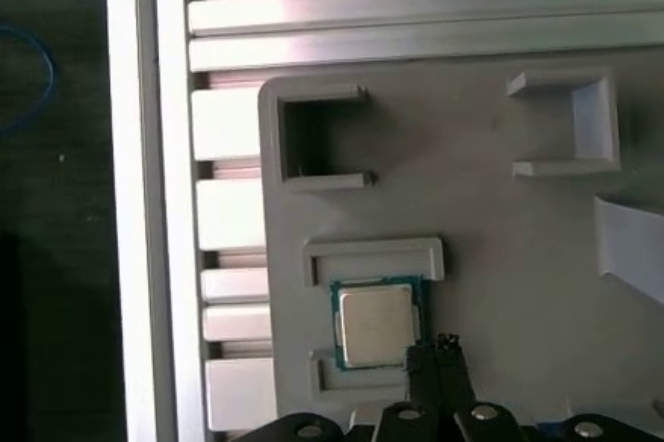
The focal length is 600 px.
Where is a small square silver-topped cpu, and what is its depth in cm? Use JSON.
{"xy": [378, 317], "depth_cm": 24.2}
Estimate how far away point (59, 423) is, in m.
1.112
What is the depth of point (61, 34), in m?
1.146
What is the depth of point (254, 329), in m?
0.264
